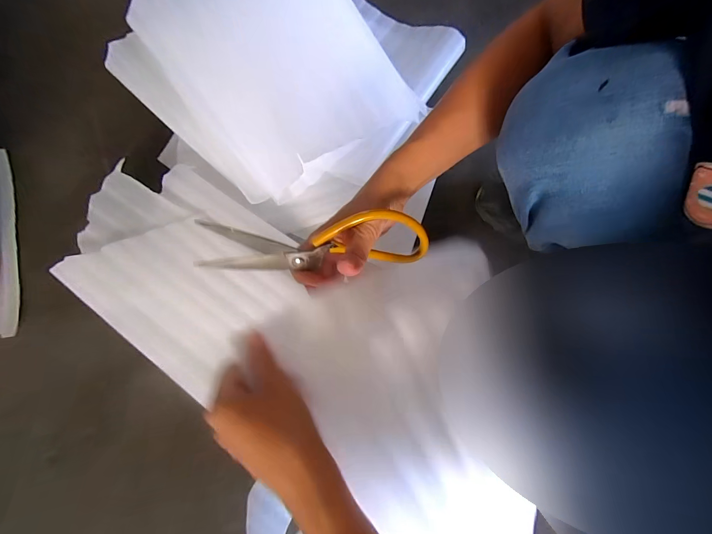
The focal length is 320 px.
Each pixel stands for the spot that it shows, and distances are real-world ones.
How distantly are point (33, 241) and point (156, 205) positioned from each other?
305mm

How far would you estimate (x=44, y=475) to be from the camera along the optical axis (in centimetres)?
51.3

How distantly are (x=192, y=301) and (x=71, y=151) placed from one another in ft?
1.56

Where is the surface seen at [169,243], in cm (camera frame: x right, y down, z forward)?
(-28.2, -3.5, 48.8)

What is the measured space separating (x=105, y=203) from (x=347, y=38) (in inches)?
19.02

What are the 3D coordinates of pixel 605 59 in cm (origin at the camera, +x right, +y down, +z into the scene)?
(14.6, -12.2, 18.9)

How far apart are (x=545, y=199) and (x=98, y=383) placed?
27.07 inches

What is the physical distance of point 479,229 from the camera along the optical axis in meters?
0.56

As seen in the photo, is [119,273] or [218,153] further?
[218,153]

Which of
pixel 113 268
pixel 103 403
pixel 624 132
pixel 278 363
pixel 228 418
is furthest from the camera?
pixel 103 403

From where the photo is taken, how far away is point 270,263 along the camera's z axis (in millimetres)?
291

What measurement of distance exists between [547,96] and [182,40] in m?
0.55

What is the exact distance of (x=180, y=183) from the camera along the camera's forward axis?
527 millimetres

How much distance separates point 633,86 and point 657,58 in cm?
1.8

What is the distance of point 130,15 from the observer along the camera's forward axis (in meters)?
0.50

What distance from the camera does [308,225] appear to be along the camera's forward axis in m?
0.58

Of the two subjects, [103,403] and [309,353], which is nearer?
[309,353]

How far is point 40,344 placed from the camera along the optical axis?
1.799ft

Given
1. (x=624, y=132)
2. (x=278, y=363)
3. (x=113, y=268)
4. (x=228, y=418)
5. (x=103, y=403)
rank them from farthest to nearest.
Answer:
(x=103, y=403) > (x=113, y=268) > (x=278, y=363) > (x=228, y=418) > (x=624, y=132)

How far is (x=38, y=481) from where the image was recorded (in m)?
0.51

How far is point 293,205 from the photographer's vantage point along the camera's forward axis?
1.890 ft

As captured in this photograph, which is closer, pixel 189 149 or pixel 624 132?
pixel 624 132

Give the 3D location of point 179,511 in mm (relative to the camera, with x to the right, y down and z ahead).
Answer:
(-277, 384, 505)
